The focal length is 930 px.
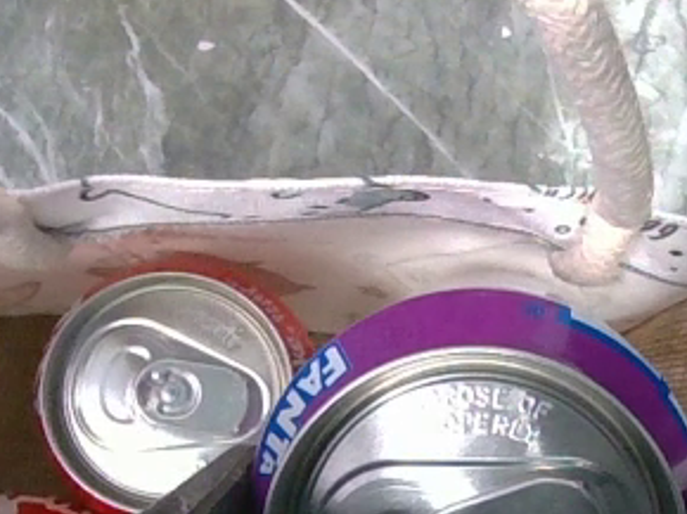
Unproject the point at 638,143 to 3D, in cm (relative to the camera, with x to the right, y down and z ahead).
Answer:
(4.8, -1.9, 14.8)

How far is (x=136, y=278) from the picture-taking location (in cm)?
21.6

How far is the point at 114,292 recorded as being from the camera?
0.215m

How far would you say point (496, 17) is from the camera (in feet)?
1.156

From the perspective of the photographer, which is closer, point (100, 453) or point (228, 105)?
point (100, 453)

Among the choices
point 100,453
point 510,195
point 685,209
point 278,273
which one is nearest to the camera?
point 510,195

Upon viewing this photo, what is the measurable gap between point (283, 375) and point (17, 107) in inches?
7.10

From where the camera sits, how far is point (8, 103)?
0.344m

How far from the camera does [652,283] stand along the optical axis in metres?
0.213

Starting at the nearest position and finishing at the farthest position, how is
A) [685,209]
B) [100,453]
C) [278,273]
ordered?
[100,453] < [278,273] < [685,209]

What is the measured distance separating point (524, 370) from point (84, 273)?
0.514ft

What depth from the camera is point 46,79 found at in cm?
34.6

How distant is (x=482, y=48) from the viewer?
1.149 ft

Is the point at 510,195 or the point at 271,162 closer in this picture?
the point at 510,195

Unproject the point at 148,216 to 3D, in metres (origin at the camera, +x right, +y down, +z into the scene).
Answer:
(-0.039, -0.008, 0.199)

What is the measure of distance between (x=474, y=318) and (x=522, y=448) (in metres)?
0.018

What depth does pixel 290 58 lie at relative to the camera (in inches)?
13.72

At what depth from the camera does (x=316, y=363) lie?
4.90 inches

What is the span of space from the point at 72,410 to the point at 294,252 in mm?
60

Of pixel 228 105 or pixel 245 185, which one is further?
pixel 228 105

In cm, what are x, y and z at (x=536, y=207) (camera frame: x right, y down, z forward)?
(3.8, -1.0, 18.1)

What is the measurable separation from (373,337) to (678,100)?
0.267 m

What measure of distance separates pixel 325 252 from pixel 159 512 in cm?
10.9
